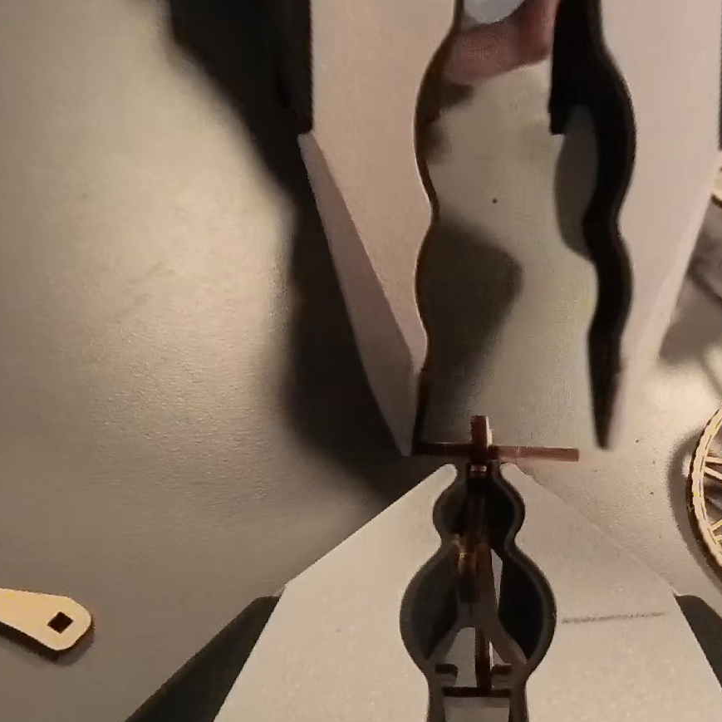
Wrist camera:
> Tell which is farther away: the spot at 34,458 or the spot at 71,131.
spot at 71,131
> Depth to the spot at 484,517, please. (in mm) Roughly is fine.
128
> Say the depth of the spot at 591,456. (in mm) Roughly is fine.
167
> Quick one: the spot at 243,125 nearer the lens than the spot at 685,575?
no
